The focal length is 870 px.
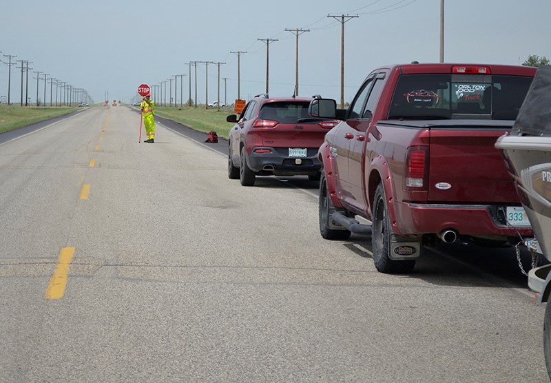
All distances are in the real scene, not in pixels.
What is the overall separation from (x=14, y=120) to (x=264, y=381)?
231 ft

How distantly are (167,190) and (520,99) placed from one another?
852 centimetres

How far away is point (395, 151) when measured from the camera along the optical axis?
7906 mm

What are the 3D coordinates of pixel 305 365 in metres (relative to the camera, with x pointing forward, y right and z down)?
(5.38, 0.19, 1.08)

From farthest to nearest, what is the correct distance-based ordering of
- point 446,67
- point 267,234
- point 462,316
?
point 267,234 > point 446,67 > point 462,316

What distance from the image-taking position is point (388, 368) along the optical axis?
211 inches

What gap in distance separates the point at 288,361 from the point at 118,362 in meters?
1.06

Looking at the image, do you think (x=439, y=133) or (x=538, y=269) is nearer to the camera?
(x=538, y=269)

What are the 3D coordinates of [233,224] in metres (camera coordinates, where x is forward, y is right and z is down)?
(11.86, -0.58, 0.45)

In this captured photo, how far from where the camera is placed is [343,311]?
22.5 feet

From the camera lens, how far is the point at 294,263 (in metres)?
9.00

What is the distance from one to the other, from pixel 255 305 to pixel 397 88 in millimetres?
3080

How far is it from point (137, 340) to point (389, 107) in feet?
13.4

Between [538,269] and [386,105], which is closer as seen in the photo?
[538,269]

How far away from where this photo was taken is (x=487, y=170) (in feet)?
25.0

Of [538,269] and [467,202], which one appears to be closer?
[538,269]

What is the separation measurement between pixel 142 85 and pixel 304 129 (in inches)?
942

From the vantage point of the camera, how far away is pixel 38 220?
1190 cm

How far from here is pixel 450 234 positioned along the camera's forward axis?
25.3 feet

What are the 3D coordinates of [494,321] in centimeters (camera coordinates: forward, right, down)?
(661, 166, 99)

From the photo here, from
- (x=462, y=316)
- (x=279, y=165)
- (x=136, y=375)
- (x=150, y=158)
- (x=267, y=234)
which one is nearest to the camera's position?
(x=136, y=375)

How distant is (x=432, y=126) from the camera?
7.53 m

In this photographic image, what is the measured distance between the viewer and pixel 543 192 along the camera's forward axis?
16.3 ft
